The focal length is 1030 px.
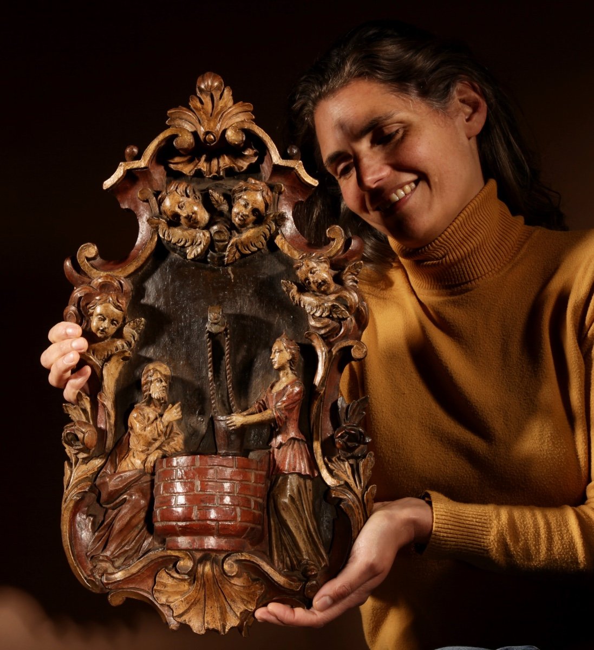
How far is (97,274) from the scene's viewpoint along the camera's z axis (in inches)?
42.8

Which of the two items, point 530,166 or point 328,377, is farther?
point 530,166

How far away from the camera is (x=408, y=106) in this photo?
1.21m

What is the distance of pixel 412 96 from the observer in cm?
122

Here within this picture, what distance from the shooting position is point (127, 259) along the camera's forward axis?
3.64 ft

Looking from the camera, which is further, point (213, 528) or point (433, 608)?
point (433, 608)

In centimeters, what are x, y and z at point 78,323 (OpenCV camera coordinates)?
(-23, 0, 107)

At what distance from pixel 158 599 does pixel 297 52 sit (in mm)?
905

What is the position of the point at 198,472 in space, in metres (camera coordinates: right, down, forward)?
(-0.10, 0.15, 1.02)

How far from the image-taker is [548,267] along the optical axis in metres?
1.26

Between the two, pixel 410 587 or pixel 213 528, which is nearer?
pixel 213 528

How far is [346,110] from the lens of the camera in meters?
1.21

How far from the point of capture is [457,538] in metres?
1.10

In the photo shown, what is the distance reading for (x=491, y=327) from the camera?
126 centimetres

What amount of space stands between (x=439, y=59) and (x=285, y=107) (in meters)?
0.23

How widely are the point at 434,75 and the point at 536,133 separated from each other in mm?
376

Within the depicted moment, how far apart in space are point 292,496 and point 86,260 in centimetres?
33

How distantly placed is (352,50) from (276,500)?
56 centimetres

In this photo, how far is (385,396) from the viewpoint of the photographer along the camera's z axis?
1.29 m

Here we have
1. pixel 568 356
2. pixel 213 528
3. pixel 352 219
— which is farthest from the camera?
pixel 352 219

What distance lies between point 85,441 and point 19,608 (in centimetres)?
49

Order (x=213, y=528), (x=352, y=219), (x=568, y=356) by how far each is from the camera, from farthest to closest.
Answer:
(x=352, y=219), (x=568, y=356), (x=213, y=528)

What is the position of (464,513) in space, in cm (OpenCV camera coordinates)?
(18, 20, 111)
